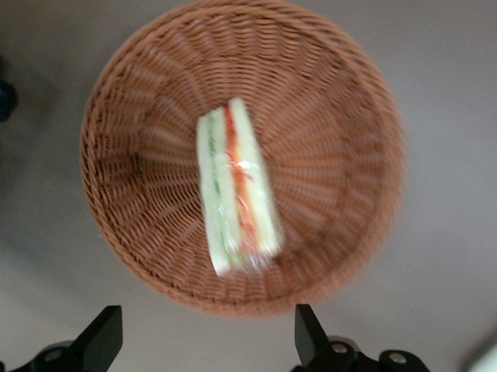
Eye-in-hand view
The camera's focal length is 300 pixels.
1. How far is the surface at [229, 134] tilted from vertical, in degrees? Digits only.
43
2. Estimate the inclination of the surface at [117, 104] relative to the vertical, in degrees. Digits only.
31
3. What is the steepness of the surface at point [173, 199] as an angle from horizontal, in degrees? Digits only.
2
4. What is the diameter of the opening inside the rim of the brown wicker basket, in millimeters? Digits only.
276
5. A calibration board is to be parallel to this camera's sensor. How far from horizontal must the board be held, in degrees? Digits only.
14
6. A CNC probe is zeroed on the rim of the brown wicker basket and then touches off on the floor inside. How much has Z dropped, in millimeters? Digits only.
47
